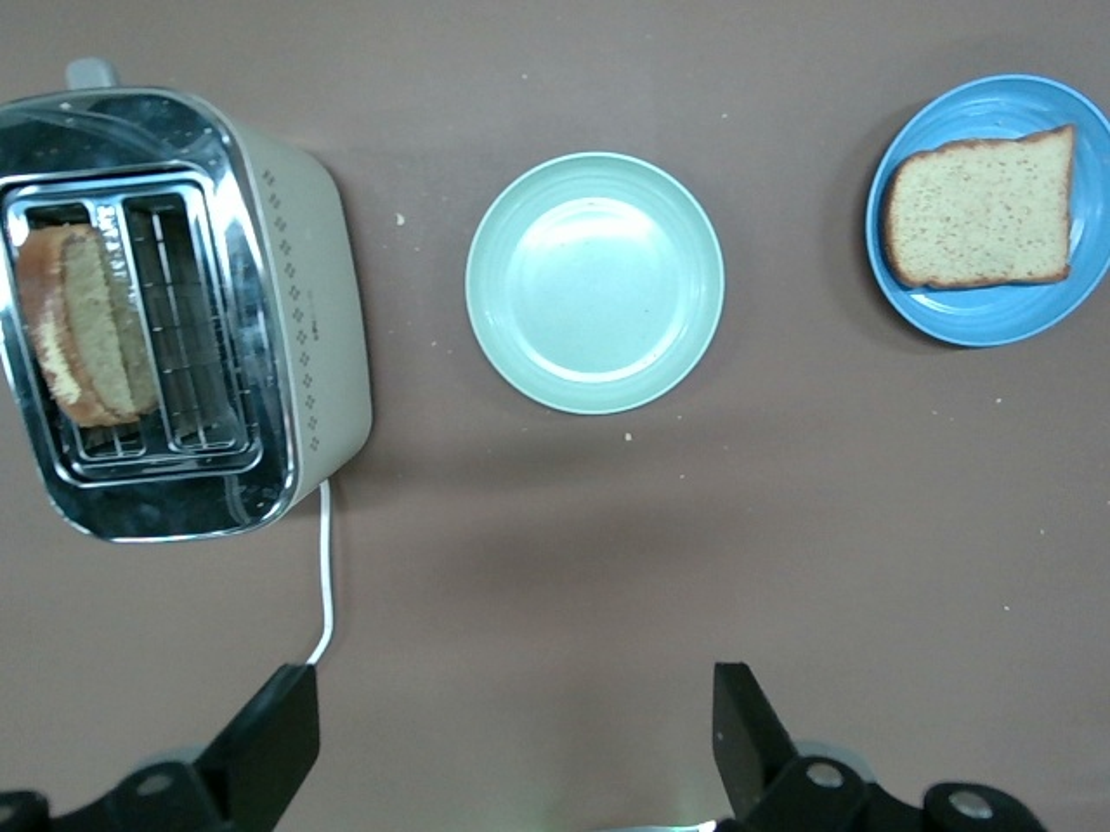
> Which is smaller in real life, the plate near 595,267 or the bread slice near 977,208?
[a] the bread slice [b] the plate
[a] the bread slice
> camera fixed. does the bread slice move left or right to get centred horizontally?
[a] left [b] right
[a] left
> Which horizontal direction does the plate near 595,267 take toward the toaster in this image, right or left?
[a] right [b] left
[b] left
> To get the plate near 595,267 over to the toaster, would it have to move closer to the camera or farther from the camera?
[a] farther [b] closer
[b] closer
